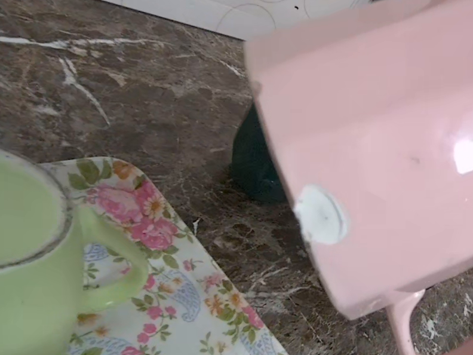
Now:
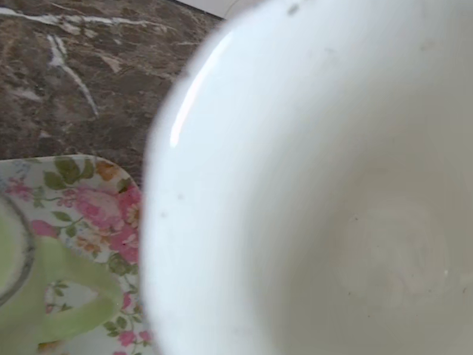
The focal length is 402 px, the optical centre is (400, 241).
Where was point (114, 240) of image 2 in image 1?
[135, 230]
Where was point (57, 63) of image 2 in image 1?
[69, 81]
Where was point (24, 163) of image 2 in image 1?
[51, 166]
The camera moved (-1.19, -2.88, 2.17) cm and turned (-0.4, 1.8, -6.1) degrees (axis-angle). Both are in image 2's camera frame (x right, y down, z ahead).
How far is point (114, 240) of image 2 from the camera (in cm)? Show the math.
Match in image 1: (135, 230)
Lens distortion: small
With the camera's turn undone = (135, 230) rotated by (0.4, -1.8, 6.1) degrees = (119, 198)
Parallax in y = 198 - 240 = -42 px
Pixels from centre = 198 - 241 = -43 px
Depth = (focal length · move down - pixels from centre · move ahead) / parallax = (402 · (-2.88) - (-43) · 2.17) / (-42) = (-1157.76 - (-93.31)) / (-42) = -1064.45 / (-42) = 25.3 cm
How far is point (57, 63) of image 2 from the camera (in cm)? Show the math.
Match in image 1: (69, 81)
Lens distortion: small, but non-square pixels can throw off triangulation
Depth by eye ≈ 29.4 cm
